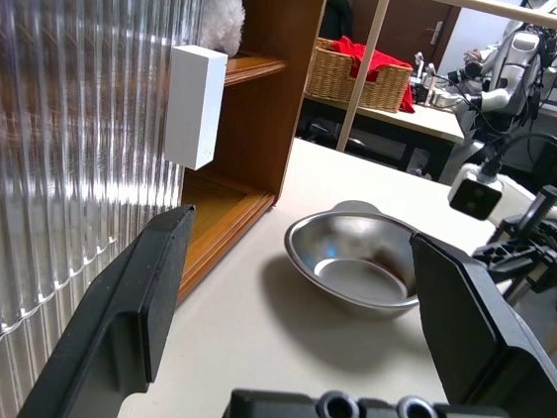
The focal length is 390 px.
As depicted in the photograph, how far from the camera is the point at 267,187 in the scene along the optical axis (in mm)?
476

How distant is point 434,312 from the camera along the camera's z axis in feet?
0.309

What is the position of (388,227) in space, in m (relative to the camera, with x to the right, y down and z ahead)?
(0.116, 0.019, 0.411)

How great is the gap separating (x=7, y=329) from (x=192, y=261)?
0.192 meters

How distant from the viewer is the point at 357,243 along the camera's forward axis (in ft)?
1.372

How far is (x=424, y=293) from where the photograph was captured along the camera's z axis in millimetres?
101

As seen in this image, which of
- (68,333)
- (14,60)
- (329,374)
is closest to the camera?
(68,333)

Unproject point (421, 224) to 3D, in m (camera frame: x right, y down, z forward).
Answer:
(0.198, 0.021, 0.535)

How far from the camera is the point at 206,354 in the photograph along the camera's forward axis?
28.3 centimetres

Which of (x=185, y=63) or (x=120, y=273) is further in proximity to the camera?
(x=185, y=63)

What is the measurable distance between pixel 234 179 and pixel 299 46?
17.8 centimetres

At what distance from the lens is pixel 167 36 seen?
178 mm

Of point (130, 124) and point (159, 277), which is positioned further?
point (130, 124)

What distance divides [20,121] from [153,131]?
0.258 feet

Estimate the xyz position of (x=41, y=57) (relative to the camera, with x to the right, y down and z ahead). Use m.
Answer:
(-0.075, -0.048, 0.120)

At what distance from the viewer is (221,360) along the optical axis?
11.08 inches

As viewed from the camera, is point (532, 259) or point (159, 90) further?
point (532, 259)

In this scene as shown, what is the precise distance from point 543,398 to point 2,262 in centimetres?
15.7

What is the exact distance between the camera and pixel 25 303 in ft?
0.493

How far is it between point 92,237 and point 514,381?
0.550 ft

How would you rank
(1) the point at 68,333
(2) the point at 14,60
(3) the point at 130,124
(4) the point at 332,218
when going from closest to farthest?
(1) the point at 68,333 → (2) the point at 14,60 → (3) the point at 130,124 → (4) the point at 332,218

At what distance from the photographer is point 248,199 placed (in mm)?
449

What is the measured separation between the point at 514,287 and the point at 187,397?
265mm
